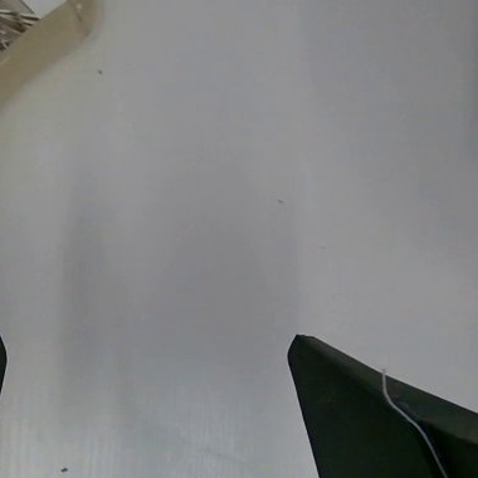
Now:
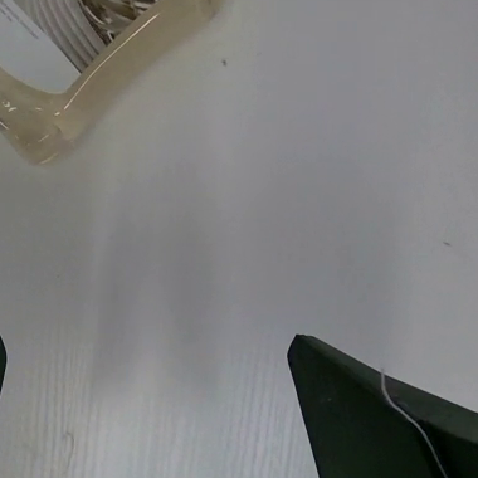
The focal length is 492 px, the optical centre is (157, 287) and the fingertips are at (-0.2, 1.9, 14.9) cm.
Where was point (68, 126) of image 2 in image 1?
out of view
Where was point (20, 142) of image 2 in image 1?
out of view
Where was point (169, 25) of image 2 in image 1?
[51, 39]
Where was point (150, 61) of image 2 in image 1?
[38, 68]
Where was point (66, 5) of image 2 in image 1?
out of view
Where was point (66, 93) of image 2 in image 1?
out of view
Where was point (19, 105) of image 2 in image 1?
out of view
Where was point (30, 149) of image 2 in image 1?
out of view
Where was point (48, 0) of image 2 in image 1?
out of view
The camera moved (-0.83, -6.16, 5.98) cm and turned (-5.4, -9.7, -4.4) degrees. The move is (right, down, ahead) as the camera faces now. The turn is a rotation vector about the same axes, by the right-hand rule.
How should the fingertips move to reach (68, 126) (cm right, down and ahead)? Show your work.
In image 1: out of view, so can't triangulate
Depth by eye ≈ 25.6 cm
Right of the camera = (x - centre x) * depth / focal length = (68 - 157) * 25.6 / 492 = -4.6 cm
Down from the camera = (y - centre y) * depth / focal length = (126 - 287) * 25.6 / 492 = -8.4 cm
Offset = (right, down, depth) - fingertips = (-4.6, -8.4, 25.6) - (-0.2, 1.9, 14.9) = (-4.4, -10.3, 10.7) cm
Between the fingers? no
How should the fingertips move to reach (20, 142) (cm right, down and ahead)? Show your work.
In image 1: out of view, so can't triangulate
Depth by eye ≈ 25.1 cm
Right of the camera = (x - centre x) * depth / focal length = (20 - 157) * 25.1 / 492 = -7.0 cm
Down from the camera = (y - centre y) * depth / focal length = (142 - 287) * 25.1 / 492 = -7.4 cm
Offset = (right, down, depth) - fingertips = (-7.0, -7.4, 25.1) - (-0.2, 1.9, 14.9) = (-6.8, -9.3, 10.2) cm
Between the fingers? no
